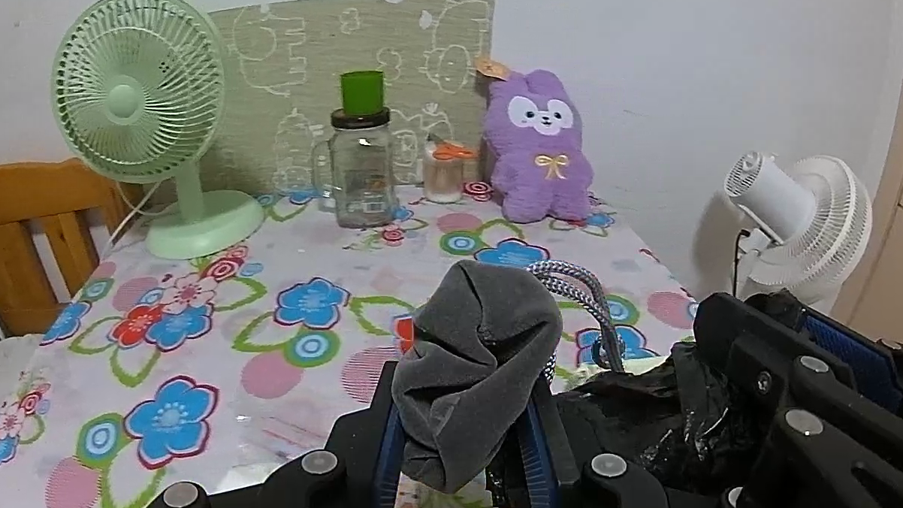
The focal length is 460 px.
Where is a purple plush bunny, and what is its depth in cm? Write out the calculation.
Position in the image: (541, 149)
Opposite edges: (494, 154), (580, 141)
Apparent size = sqrt((580 - 494)**2 + (154 - 141)**2) = 87 px
Actual size ~ 11.6 cm
Distance = focal length * actual size / apparent size = 460 * 11.6 / 87 = 61.3 cm
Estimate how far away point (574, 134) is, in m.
0.587
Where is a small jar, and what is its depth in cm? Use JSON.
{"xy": [443, 171], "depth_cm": 60.6}
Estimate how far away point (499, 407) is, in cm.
9.9
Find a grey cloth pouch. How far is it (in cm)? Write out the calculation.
Position in the image: (477, 370)
Opposite edges: (413, 344), (527, 405)
Apparent size = sqrt((527 - 413)**2 + (405 - 344)**2) = 129 px
Actual size ~ 2.9 cm
Distance = focal length * actual size / apparent size = 460 * 2.9 / 129 = 10.3 cm
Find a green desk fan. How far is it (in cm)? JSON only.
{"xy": [143, 115], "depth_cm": 36.4}
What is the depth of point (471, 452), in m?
0.099
